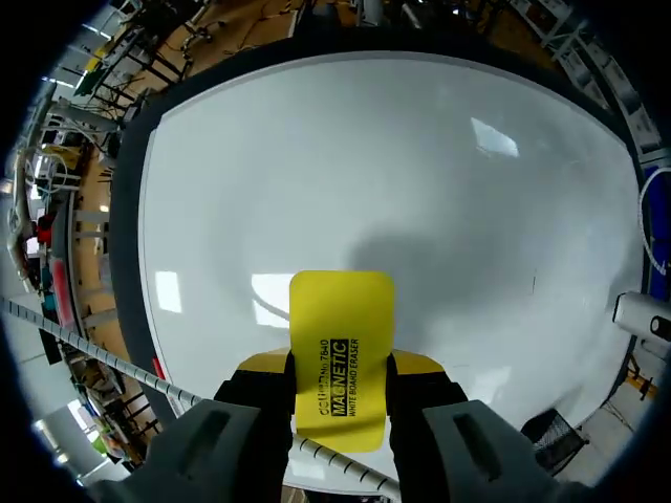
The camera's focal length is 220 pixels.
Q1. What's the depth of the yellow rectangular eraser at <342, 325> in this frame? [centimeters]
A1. around 9.1 centimeters

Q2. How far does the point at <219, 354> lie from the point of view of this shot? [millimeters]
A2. around 191 millimeters

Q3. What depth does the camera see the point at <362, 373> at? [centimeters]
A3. around 8.8 centimeters

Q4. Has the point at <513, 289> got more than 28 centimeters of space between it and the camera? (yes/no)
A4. no

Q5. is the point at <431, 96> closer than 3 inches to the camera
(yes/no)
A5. no

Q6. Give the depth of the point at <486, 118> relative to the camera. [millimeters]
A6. around 143 millimeters

